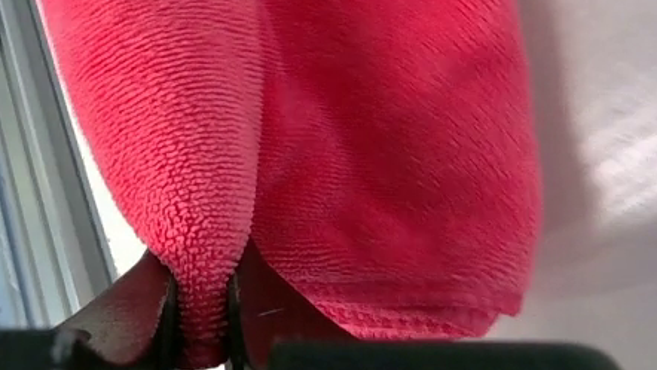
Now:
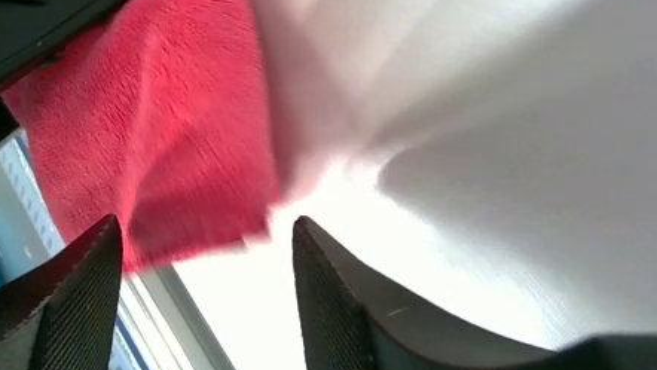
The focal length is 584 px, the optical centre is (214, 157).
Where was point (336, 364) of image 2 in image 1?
on the gripper
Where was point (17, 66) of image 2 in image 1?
moved
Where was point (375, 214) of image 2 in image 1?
hidden
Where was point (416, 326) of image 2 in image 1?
on the gripper
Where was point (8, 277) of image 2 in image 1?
out of view
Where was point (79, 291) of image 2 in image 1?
on the gripper
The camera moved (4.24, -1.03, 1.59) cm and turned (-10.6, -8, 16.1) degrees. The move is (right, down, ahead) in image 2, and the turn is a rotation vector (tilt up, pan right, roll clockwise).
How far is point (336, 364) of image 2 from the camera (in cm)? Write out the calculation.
Match in image 1: it moves with the camera, so can't triangulate
Depth by eye ≈ 9.8 cm
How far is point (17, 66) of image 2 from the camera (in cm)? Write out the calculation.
Match in image 1: it moved, so can't triangulate
Depth by eye ≈ 14.0 cm
